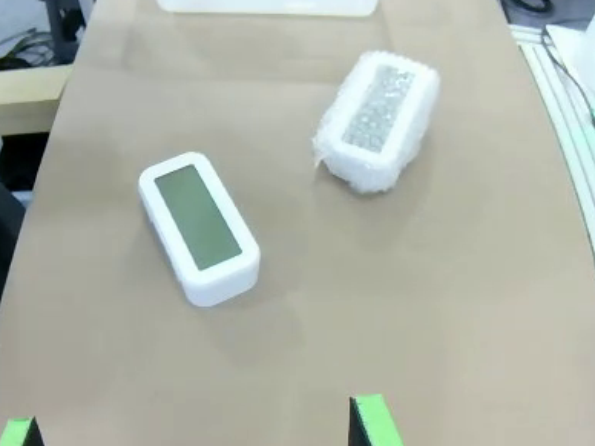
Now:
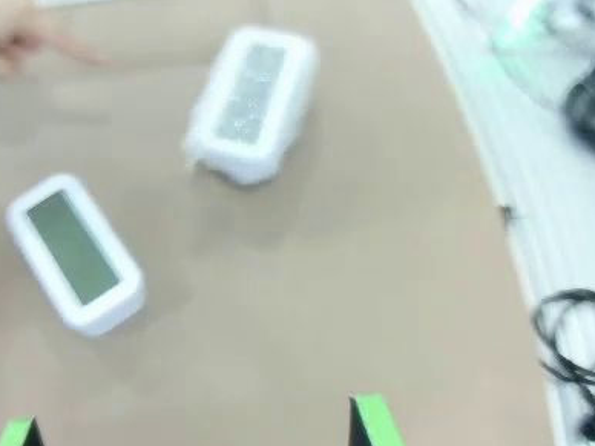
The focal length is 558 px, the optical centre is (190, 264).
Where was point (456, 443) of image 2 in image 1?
out of view
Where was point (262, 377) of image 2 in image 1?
[360, 371]
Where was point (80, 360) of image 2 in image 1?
[183, 328]
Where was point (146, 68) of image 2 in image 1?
[278, 78]
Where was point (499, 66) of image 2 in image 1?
out of view
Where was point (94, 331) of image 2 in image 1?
[204, 302]
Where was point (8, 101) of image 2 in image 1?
[143, 87]
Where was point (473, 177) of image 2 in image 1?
[570, 218]
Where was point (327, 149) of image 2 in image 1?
[440, 173]
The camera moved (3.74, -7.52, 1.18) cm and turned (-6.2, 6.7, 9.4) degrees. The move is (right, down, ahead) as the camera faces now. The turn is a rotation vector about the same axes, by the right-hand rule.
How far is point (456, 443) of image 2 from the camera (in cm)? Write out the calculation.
Match in image 1: out of view, so can't triangulate
Estimated depth: about 42.7 cm
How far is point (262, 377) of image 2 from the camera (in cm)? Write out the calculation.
Match in image 1: (360, 371)
Lens distortion: too large to triangulate
Estimated depth: about 46.0 cm
